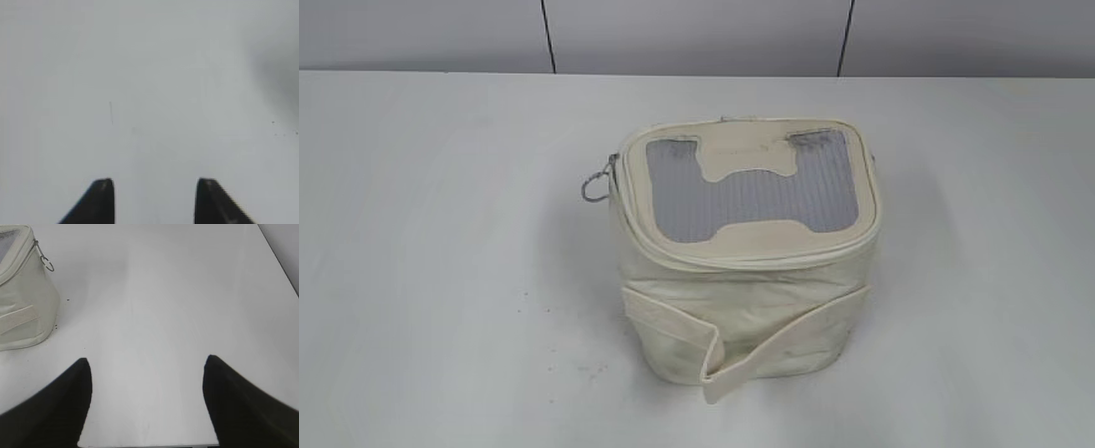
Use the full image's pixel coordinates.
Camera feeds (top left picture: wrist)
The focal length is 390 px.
Prompt: Using depth, how far is pixel (143, 150) from pixel (92, 48) (millimetres)? A rough figure will do. Digits only.
Response: 190

Prompt: Say the depth of pixel (267, 173). (Unit: millimetres) A rough figure will do. Digits only.
Response: 411

Prompt: Next: pixel (55, 52) or pixel (143, 150), which is closer to the camera?
Response: pixel (143, 150)

Prompt: What's the range from the camera to pixel (155, 132) (millimetres)? A rough figure will do. Digits only.
Response: 449

Prompt: Which one is more distant from the lens: pixel (92, 48) or pixel (56, 142)?
Response: pixel (92, 48)

Prompt: Please give distance of pixel (246, 69) from pixel (55, 52). (Unit: millimetres) A rough figure will do. Digits only.
Response: 261

Prompt: Give the 3D distance separating pixel (267, 173) and pixel (56, 142). (Unit: millimetres) A rough figure will do. Digits only.
Response: 230

Prompt: Say the depth of pixel (246, 69). (Unit: millimetres) A rough figure will do. Digits only.
Response: 513

